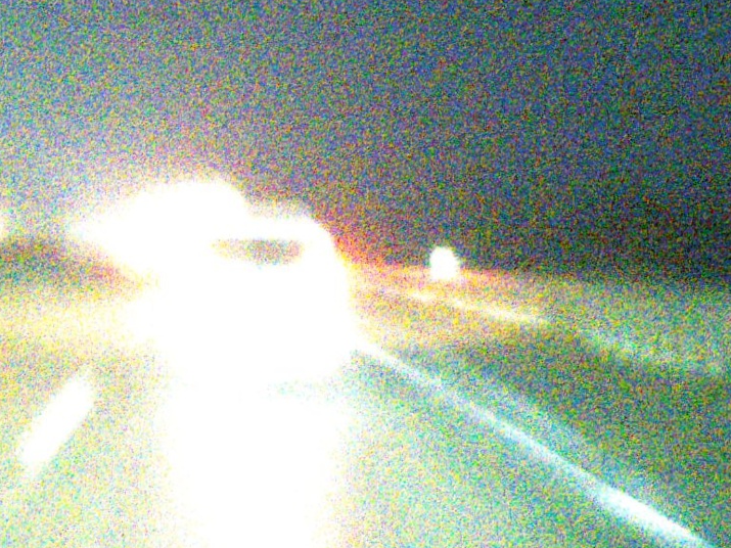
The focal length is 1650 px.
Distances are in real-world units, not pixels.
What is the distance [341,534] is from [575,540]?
124 centimetres

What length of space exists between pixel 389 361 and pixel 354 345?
1.23ft

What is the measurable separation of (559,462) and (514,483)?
56.1 inches

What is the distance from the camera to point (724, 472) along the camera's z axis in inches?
474

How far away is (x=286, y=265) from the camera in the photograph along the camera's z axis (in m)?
15.8

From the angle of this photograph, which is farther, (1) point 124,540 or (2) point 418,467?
(2) point 418,467

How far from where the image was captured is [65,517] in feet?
30.6

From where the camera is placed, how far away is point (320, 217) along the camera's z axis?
1598 cm

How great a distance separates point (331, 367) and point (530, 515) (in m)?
6.11

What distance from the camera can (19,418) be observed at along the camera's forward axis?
47.1 feet

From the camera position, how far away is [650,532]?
945 centimetres

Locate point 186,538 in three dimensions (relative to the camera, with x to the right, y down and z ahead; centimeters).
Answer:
(-96, 134, 880)

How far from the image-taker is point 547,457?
12.6 metres

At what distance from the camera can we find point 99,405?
15967mm

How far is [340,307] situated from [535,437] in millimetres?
2921

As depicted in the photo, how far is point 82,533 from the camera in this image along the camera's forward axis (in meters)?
8.84

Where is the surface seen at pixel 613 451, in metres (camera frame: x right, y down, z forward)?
(1.91, 1.31, 13.05)

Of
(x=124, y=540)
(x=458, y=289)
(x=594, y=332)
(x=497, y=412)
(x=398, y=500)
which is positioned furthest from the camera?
(x=458, y=289)

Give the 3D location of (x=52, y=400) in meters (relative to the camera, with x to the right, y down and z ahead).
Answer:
(-3.03, 1.17, 15.81)

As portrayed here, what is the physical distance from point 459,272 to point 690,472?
29.4 m

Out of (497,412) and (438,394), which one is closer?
(497,412)

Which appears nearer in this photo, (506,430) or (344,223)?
(506,430)

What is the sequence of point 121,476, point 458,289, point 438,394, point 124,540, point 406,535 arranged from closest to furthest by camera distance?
point 124,540 < point 406,535 < point 121,476 < point 438,394 < point 458,289
